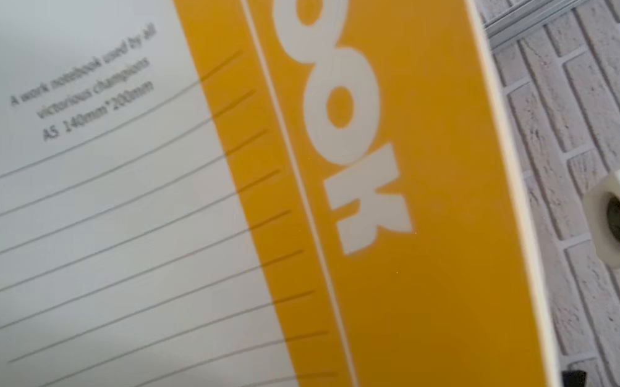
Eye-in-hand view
So how far is the point at column 151, row 195 from the point at column 134, row 63? Report lengths in centimetres.
3.0
In terms of distance from the camera, does the point at column 325, row 91 exceed the point at column 134, row 63?
no
Does the point at column 217, row 219 lie beyond 20 cm of the camera?
no
